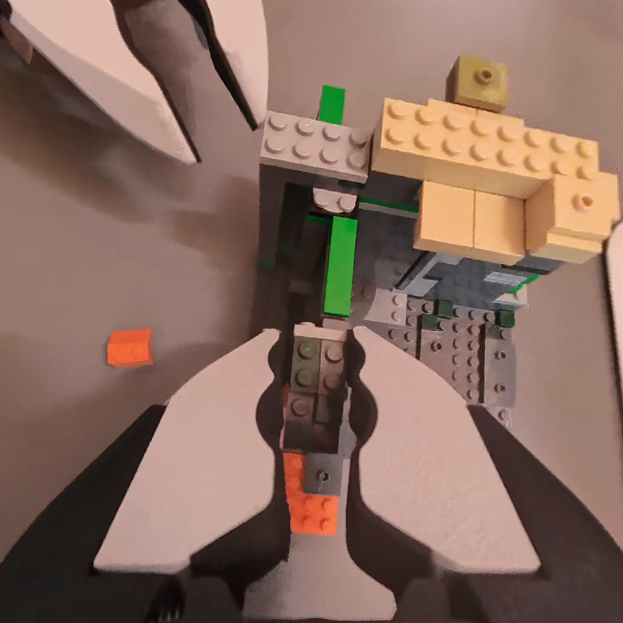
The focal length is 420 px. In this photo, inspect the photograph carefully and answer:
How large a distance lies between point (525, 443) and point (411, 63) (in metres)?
0.220

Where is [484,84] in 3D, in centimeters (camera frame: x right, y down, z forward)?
(5.4, -6.9, 13.9)

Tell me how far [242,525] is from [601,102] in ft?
1.060

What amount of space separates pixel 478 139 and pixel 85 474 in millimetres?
128

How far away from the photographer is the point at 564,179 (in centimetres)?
11.9

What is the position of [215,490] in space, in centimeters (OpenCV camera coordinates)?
(-1.7, 3.2, 7.1)

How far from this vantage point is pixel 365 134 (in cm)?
13.4

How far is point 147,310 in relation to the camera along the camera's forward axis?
193 mm

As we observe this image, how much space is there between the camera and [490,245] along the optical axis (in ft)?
0.411

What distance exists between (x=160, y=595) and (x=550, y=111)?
1.011 ft

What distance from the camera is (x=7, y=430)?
0.169 meters

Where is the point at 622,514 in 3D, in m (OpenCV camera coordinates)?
(0.151, 0.099, 0.190)

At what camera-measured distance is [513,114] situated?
0.854 ft

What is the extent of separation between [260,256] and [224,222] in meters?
0.042

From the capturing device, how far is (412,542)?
6.2 cm

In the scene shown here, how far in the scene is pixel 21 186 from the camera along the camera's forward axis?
20.4cm

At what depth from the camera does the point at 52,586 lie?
0.056m
